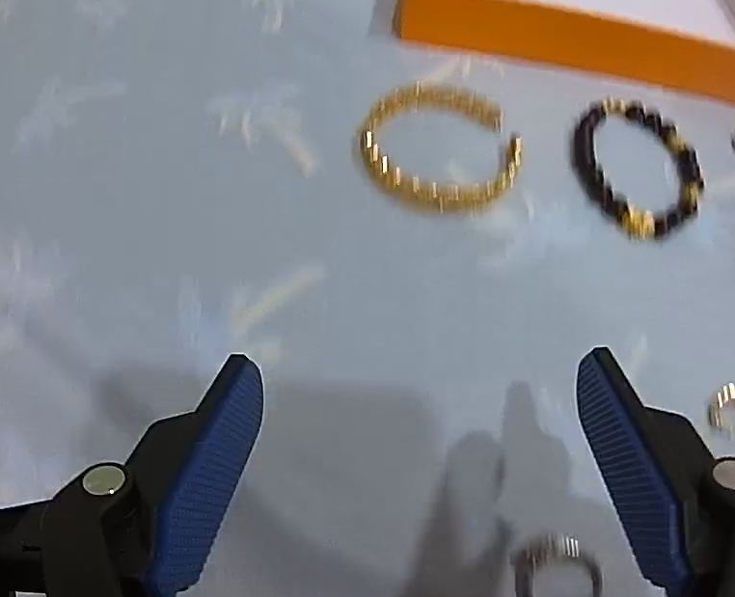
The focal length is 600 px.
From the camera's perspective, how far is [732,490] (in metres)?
0.070

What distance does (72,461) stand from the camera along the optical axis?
0.460 ft

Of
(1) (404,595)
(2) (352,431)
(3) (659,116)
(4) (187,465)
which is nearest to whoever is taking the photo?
(4) (187,465)

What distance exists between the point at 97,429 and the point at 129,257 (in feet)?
0.189

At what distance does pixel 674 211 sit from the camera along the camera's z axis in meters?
0.191

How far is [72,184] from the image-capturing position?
0.192 m

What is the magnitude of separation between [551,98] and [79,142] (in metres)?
0.192

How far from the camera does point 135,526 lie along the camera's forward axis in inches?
2.98

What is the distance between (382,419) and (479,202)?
8.3cm

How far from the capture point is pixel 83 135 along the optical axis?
20.6 centimetres

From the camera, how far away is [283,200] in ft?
0.633

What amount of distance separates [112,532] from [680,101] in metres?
0.270

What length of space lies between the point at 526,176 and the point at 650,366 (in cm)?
8.2

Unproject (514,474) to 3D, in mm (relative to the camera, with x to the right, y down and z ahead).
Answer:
(36, 46, 145)

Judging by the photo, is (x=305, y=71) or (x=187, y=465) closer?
(x=187, y=465)

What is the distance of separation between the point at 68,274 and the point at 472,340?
0.126 m

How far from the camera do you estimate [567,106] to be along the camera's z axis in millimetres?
227

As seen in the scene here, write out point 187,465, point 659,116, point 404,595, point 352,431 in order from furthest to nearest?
point 659,116 > point 352,431 > point 404,595 > point 187,465

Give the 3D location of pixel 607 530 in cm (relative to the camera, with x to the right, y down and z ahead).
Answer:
(5.9, 6.2, 13.6)

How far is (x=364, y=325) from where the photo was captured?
0.551 feet

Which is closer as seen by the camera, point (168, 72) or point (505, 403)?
point (505, 403)

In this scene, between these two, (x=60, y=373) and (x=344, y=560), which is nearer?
(x=344, y=560)

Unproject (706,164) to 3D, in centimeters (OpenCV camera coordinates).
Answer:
(14.0, -5.2, 21.2)
